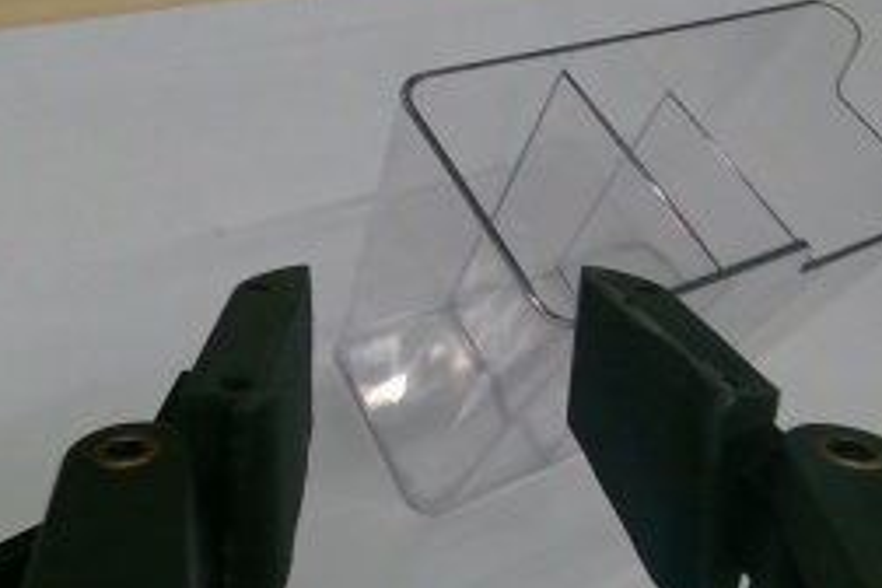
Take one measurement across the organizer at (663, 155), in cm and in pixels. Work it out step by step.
Real span: about 15.5 cm
Edges: (336, 343), (843, 90)
Span in pixels = sqrt((843 - 336)^2 + (343 - 90)^2) = 567 px
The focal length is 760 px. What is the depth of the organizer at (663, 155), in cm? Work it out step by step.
Distance = focal length * real span / span in pixels = 760 * 15.5 / 567 = 20.8 cm
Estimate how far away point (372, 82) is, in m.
0.296
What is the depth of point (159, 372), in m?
0.217
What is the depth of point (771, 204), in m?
0.218
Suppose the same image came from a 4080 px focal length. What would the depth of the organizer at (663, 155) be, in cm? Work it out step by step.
Distance = focal length * real span / span in pixels = 4080 * 15.5 / 567 = 111.5 cm
